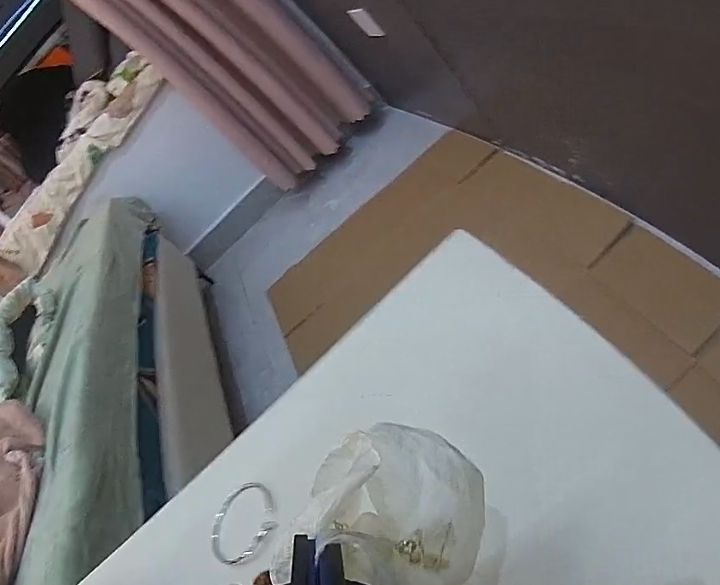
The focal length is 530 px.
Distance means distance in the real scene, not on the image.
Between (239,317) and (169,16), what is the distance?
3.037ft

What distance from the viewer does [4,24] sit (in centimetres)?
204.0

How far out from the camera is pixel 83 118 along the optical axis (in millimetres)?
1583

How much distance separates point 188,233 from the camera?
5.749ft

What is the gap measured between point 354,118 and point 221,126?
42.5 cm

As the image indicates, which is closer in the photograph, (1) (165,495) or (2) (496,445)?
(2) (496,445)

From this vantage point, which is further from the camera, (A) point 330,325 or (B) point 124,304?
(A) point 330,325

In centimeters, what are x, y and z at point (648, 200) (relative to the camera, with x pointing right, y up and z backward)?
(46.0, 17.0, -74.9)

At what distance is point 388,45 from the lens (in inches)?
48.56

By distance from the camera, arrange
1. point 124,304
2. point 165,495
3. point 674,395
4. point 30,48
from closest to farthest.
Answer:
point 674,395 < point 165,495 < point 124,304 < point 30,48

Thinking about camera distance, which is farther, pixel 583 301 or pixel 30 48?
pixel 30 48

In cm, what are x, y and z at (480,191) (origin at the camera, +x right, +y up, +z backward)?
(26.4, 23.0, -112.8)

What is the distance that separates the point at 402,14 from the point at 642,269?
27.29 inches

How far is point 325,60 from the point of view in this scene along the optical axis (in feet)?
5.035

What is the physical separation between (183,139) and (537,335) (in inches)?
63.32

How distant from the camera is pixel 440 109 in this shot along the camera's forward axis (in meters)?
1.330

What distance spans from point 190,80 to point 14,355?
915 millimetres

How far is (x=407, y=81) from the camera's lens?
1350 millimetres

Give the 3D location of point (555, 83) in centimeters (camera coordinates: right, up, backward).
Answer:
(31.0, 34.5, -75.3)

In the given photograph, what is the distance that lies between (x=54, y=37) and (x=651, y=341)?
2.645m

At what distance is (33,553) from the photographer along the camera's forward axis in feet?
1.455

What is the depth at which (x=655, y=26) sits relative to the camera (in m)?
0.454

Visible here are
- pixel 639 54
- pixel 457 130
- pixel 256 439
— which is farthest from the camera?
pixel 457 130
